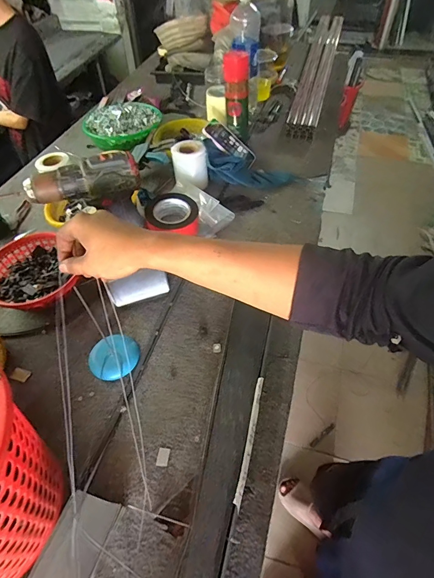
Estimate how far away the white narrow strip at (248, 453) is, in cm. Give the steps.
Edges: (262, 377), (235, 510)
Actual size ~ 20.5 cm
Size in the image = sqrt((262 - 235)**2 + (510 - 377)**2) = 136 px
Focal length ~ 350 px
Depth = focal length * actual size / size in the image = 350 * 20.5 / 136 = 52.8 cm
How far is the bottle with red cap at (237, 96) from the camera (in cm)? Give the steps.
Edges: (241, 50), (241, 141)
Actual size ~ 25.3 cm
Size in the image = 141 - 50 = 91 px
Depth = focal length * actual size / size in the image = 350 * 25.3 / 91 = 97.3 cm
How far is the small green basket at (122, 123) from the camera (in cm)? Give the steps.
Edges: (81, 126), (159, 125)
Actual size ~ 23.5 cm
Size in the image = sqrt((159 - 81)**2 + (126 - 125)**2) = 78 px
Depth = focal length * actual size / size in the image = 350 * 23.5 / 78 = 105.4 cm
